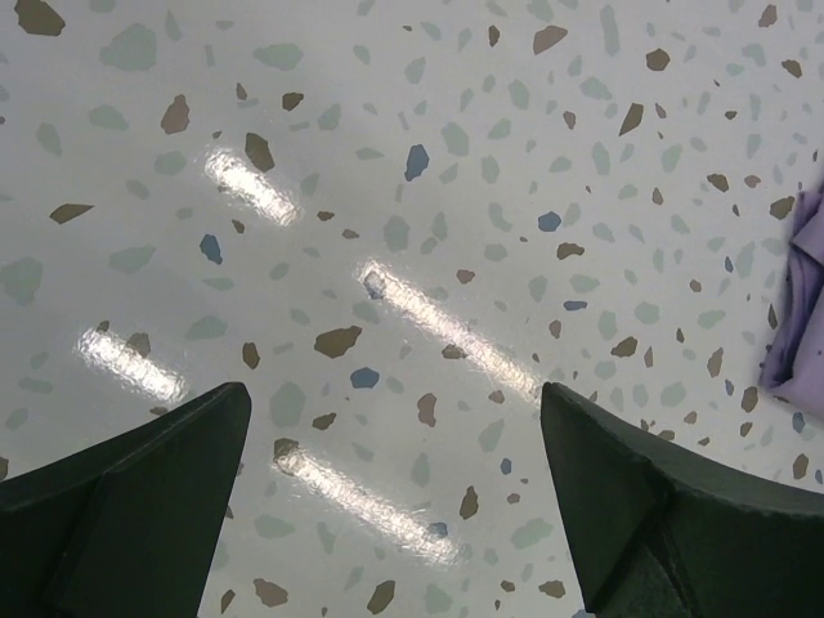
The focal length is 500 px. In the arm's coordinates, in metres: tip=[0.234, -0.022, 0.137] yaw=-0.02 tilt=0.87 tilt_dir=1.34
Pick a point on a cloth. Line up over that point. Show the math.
Cloth: at (793, 363)
Where the gripper would land: (342, 359)
Gap right in the picture ≈ 0.320 m
Gap up in the picture ≈ -0.009 m
Picture right, in the arm's axes = (cos(yaw), sin(yaw)) = (cos(-0.02), sin(-0.02)) = (1.000, -0.020)
Picture up, in the arm's axes = (-sin(yaw), cos(yaw)) = (0.020, 1.000)
Move = gap right × picture right + gap up × picture up = 0.320 × (1.000, -0.020) + (-0.009) × (0.020, 1.000) = (0.320, -0.015) m
New position = tip + move = (0.234, -0.022) + (0.320, -0.015) = (0.554, -0.037) m
Length of the move = √(0.320² + (-0.015)²) = 0.320 m
Lined up to begin with (within 0.02 m)? 0.320 ≥ 0.02, so no
